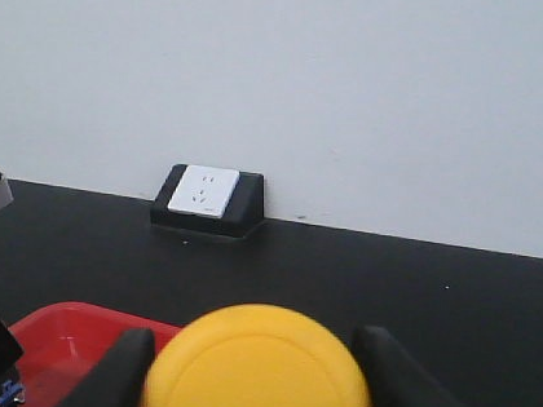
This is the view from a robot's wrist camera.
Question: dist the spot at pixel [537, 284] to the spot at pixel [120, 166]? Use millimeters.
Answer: 648 millimetres

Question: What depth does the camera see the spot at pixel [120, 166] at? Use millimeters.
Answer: 1050 millimetres

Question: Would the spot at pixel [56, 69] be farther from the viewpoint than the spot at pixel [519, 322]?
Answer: yes

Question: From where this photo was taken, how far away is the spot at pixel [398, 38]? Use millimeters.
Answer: 816 millimetres

